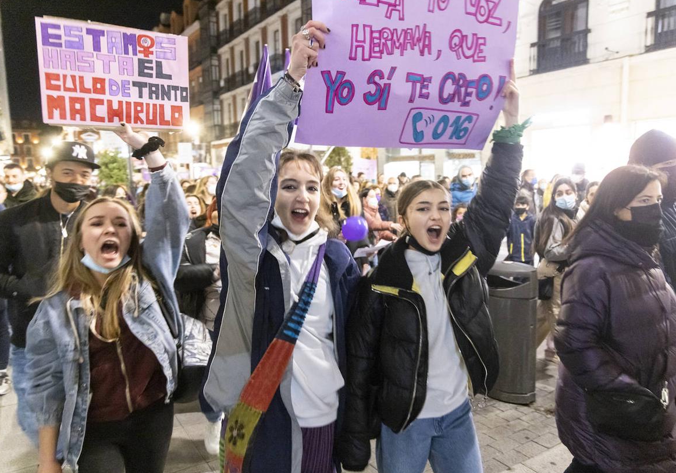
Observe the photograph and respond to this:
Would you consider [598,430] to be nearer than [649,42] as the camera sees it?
Yes

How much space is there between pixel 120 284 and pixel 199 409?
254 cm

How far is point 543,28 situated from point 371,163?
8462 millimetres

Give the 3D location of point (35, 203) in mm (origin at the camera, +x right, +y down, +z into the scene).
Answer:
(-2120, -232, 3389)

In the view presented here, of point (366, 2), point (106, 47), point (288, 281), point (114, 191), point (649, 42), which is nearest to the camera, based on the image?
point (288, 281)

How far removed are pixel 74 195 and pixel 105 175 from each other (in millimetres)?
26487

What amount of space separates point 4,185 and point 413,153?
742 inches

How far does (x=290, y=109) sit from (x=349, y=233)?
3.94 metres

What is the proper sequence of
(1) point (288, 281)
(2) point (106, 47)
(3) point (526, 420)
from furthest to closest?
(3) point (526, 420), (2) point (106, 47), (1) point (288, 281)

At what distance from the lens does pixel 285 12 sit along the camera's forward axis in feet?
98.4

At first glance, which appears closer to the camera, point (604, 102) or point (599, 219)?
point (599, 219)

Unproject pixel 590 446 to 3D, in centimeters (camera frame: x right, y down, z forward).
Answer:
(111, 92, 213)

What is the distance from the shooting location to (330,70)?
2187 millimetres

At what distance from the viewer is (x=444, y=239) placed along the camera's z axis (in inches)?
89.0

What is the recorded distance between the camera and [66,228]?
330 centimetres

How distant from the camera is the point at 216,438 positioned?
3.50 meters

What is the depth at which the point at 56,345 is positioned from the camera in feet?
6.55

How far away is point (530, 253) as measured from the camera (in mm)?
7026

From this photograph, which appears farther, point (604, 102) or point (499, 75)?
point (604, 102)

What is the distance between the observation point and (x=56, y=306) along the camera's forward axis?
2.06 m

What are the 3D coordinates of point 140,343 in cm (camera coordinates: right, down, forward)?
(-88, 48, 215)

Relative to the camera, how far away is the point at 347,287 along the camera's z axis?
207cm

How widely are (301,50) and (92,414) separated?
68.3 inches
